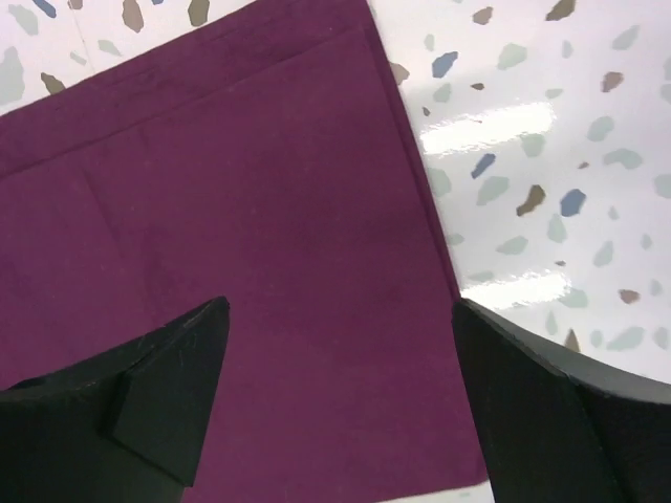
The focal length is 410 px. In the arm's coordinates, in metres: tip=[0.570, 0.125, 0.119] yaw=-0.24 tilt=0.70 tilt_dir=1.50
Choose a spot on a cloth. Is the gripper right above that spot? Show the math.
Cloth: at (241, 162)
Going straight down, the gripper lands at: (365, 257)
Error right in the image: about -0.072 m
Error up in the image: about 0.055 m
Image right, in the arm's axes = (cos(yaw), sin(yaw)) = (cos(-0.24), sin(-0.24)) = (0.971, -0.238)
Image up, in the arm's axes = (-sin(yaw), cos(yaw)) = (0.238, 0.971)
Move = error right * image right + error up * image up = -0.072 * (0.971, -0.238) + 0.055 * (0.238, 0.971) = (-0.057, 0.071) m
New position = tip + move = (0.570, 0.125) + (-0.057, 0.071) = (0.513, 0.196) m
Distance to move = sqrt((-0.057)^2 + 0.071^2) = 0.091 m
Lined up (within 0.02 m)? 0.091 >= 0.02, so no
